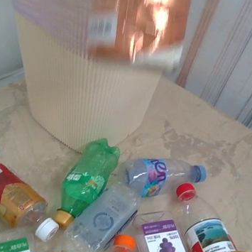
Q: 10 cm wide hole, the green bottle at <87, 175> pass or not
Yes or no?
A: yes
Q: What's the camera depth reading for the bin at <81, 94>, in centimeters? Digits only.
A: 41.2
